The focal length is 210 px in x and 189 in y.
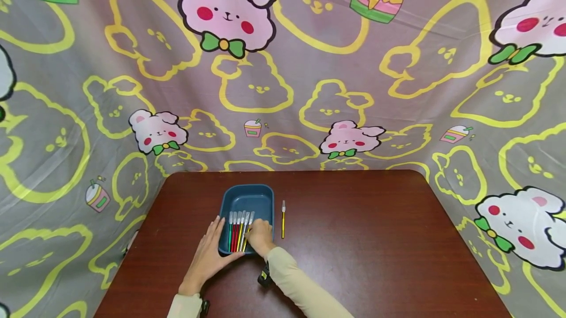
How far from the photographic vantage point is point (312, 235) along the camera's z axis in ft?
2.11

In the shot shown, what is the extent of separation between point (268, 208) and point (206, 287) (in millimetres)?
287

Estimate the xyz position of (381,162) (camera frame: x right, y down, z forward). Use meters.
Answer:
(0.368, 0.015, 0.779)

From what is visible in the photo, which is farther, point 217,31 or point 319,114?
point 319,114

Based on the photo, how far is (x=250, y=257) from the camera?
60.8 cm

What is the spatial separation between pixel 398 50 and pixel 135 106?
0.69 m

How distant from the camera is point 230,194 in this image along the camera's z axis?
27.15 inches

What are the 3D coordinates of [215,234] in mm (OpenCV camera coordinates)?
(-185, 228, 571)

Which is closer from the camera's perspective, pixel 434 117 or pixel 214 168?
pixel 434 117

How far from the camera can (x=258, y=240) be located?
0.50 m

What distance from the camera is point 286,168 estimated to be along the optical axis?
824 mm

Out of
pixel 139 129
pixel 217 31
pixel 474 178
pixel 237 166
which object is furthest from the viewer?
pixel 237 166

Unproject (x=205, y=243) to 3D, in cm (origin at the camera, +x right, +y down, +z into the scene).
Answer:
(-20.7, 25.1, 55.7)

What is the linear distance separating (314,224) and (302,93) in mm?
444

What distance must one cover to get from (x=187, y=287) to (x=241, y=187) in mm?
326

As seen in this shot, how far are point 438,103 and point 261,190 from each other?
57.1 centimetres

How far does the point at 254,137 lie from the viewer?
0.70 m

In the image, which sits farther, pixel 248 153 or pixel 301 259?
pixel 248 153

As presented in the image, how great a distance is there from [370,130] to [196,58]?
0.51 m

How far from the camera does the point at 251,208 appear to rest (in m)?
0.70

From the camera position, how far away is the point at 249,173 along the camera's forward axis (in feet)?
2.76

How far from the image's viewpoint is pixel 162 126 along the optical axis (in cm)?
68.3

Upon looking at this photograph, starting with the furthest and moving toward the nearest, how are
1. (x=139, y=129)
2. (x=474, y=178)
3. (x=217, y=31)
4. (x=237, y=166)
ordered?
(x=237, y=166) → (x=139, y=129) → (x=474, y=178) → (x=217, y=31)
